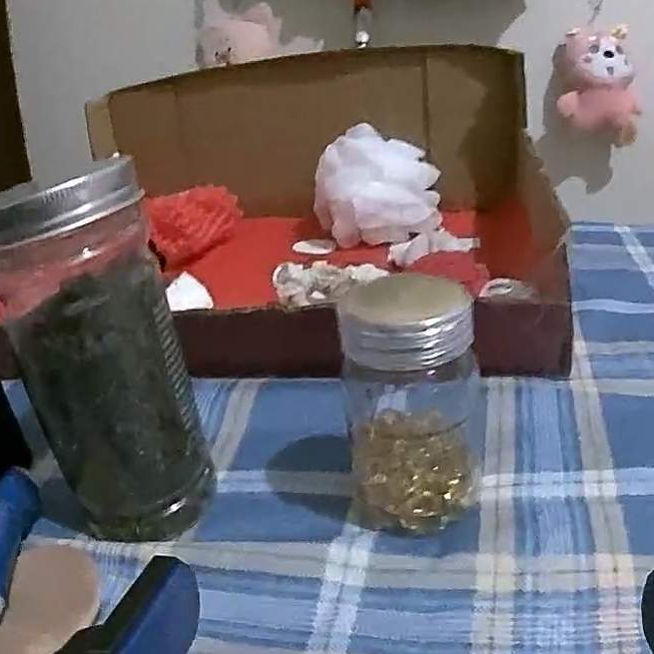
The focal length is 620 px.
Q1. How should the soft white puff at [375, 168] be displaced, using the camera's left/right, up/down and forward/back directions, so that it sits where the cardboard box at [320, 98] is?
A1. Left by 1.9 inches, up by 3.1 inches and forward by 1.5 inches

Q2. Quick one: the soft white puff narrower than 5.7 inches?
A2. Yes

